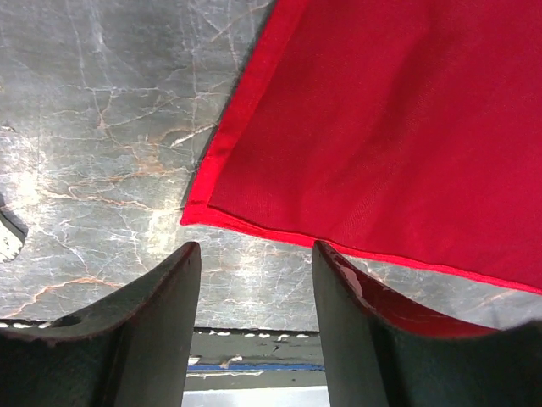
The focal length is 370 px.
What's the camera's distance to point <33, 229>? The depth is 6.1 in.
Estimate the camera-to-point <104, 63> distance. Estimated at 4.3 in.
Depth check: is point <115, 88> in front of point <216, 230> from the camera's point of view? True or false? true
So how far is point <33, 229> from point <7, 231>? About 0.4 in.
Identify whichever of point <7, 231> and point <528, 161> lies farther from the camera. Probably point <528, 161>.
